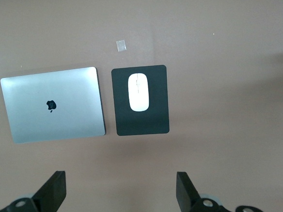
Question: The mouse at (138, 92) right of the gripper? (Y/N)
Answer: Y

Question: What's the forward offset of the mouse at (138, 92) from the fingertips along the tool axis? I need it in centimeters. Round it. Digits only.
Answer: 41

